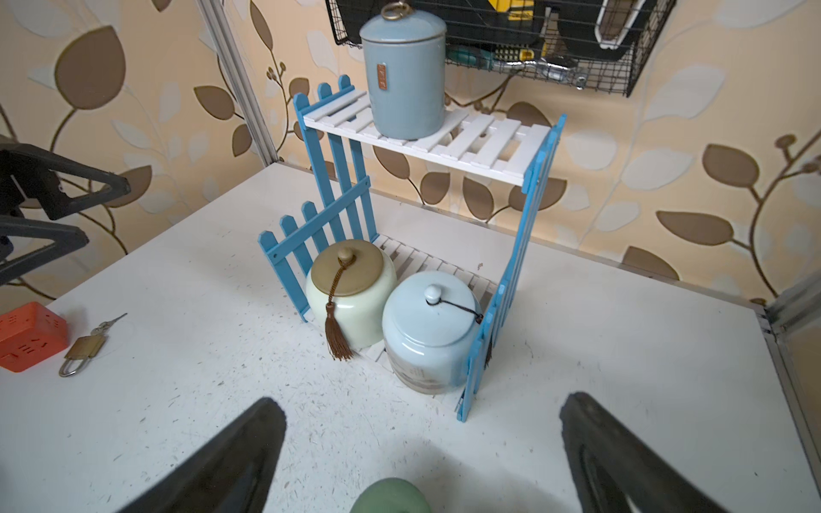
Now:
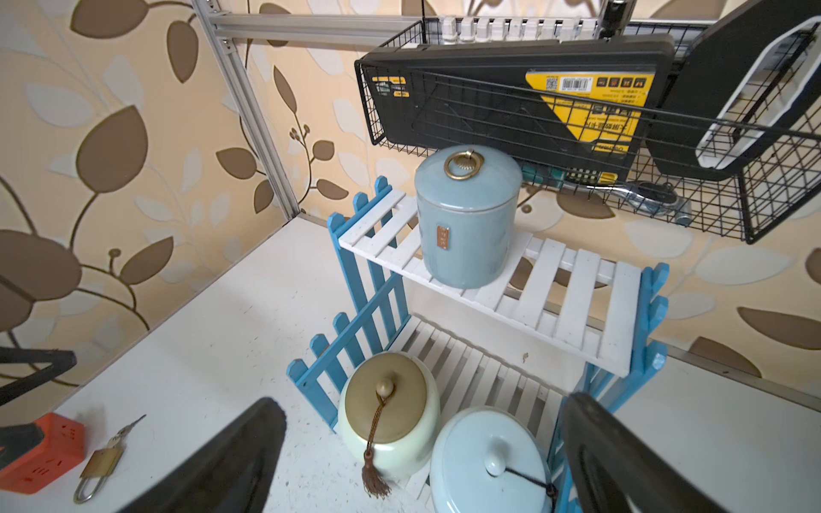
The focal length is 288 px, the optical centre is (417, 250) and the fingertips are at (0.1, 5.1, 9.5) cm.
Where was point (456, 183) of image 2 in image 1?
[390, 22]
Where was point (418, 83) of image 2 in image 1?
out of view
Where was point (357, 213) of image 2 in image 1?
[321, 101]
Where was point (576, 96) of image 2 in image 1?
out of view
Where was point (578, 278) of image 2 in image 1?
[498, 135]
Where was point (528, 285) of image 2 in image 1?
[457, 137]
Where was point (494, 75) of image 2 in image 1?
out of view
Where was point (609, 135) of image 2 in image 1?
[517, 2]
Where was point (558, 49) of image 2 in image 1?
out of view
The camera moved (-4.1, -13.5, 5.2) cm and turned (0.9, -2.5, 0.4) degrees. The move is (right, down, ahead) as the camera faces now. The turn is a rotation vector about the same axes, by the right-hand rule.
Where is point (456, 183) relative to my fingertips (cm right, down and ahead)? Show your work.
Same point in image 1: (390, 22)
Lens distortion: small, but non-square pixels can throw off triangulation
Depth ≈ 19.8 cm
Right of the camera ≈ 2.7 cm
Down from the camera ≈ -4.3 cm
From the fingertips = (right, down, depth) − fingertips = (2.7, -4.3, 19.8) − (0.1, 5.1, 9.5) = (2.6, -9.4, 10.3) cm
Between the fingers? no
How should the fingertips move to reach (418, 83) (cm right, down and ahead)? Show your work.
Same point in image 1: out of view, so can't triangulate
Depth ≈ 26.4 cm
Right of the camera ≈ 0.1 cm
Down from the camera ≈ -14.3 cm
From the fingertips = (right, down, depth) − fingertips = (0.1, -14.3, 26.4) − (0.1, 5.1, 9.5) = (0.0, -19.4, 16.9) cm
Between the fingers? no
